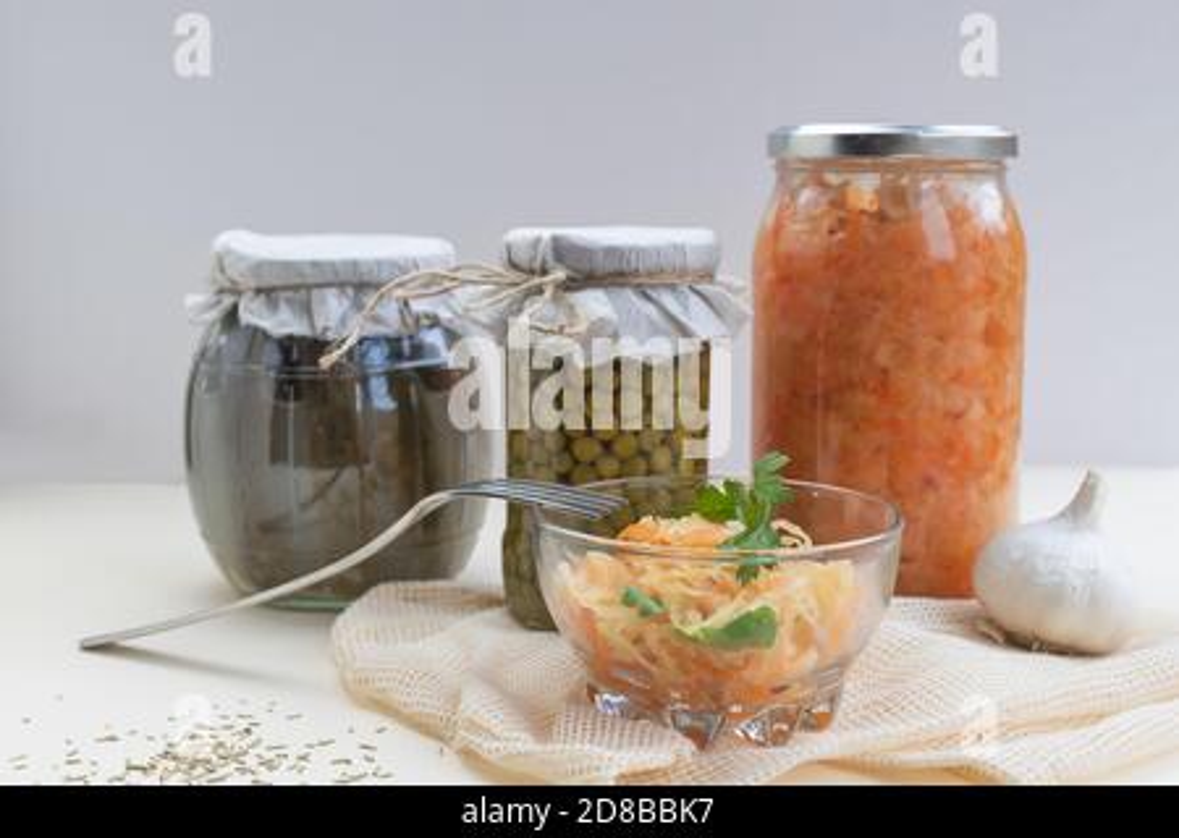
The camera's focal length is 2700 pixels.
> I'm curious how wide the glass jar of shredded carrot and cabbage located at x=894, y=331 is. Measure in inches. Tell me briefly.
The glass jar of shredded carrot and cabbage located at x=894, y=331: about 3.8 inches.
> Would you say the clear glass bowl located at x=721, y=611 is wider than 10 inches? Yes or no?
No
> What's the glass jar of green pea located at x=611, y=381's width, in inches? Tell me briefly.
Roughly 2.9 inches.
> Sanity check: how long is the glass jar of shredded carrot and cabbage located at x=894, y=331 really, in inches? Tell me briefly.
Best guess, 6.7 inches.
> Figure out the length of the metal fork. Measure in inches. Tell me briefly.
close to 7.4 inches
